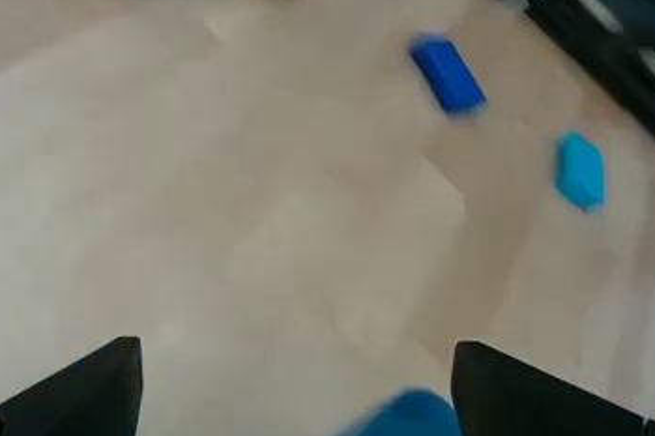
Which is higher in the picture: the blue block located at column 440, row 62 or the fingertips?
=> the blue block located at column 440, row 62
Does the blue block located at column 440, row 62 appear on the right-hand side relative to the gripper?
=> yes
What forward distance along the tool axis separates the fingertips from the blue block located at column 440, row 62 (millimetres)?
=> 376 mm
